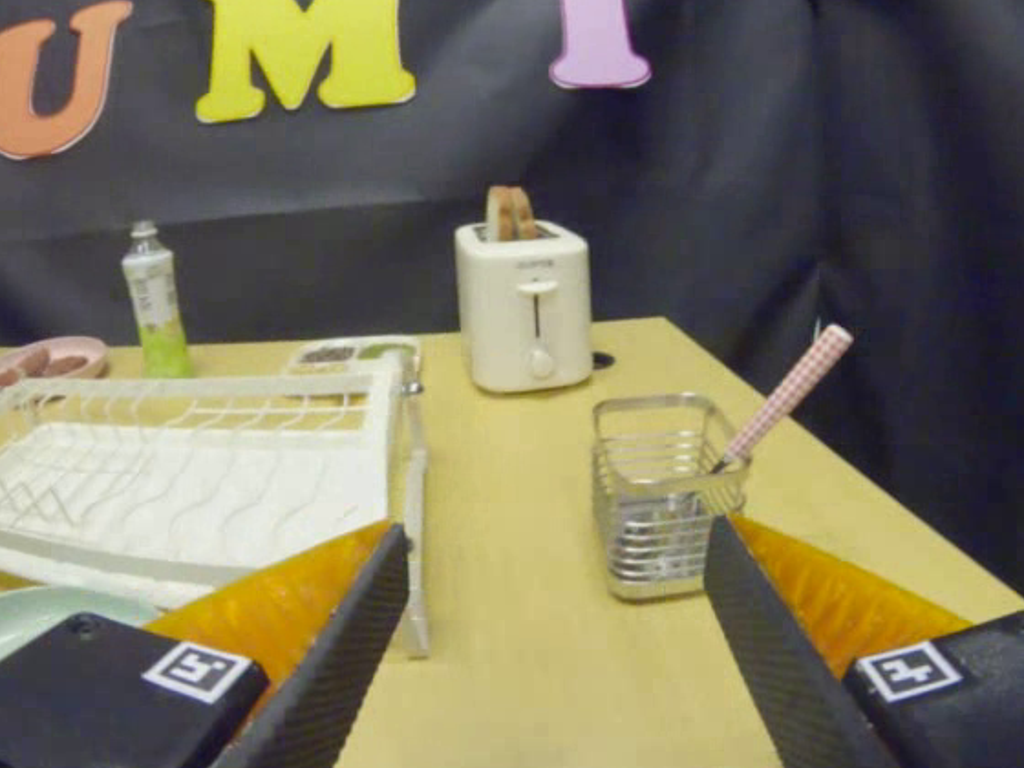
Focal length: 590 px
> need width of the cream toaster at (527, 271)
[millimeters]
127 mm
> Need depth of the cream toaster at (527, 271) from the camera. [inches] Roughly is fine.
22 in
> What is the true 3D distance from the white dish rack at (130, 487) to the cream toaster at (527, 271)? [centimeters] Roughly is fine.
42 cm
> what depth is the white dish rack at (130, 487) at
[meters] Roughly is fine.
0.33 m
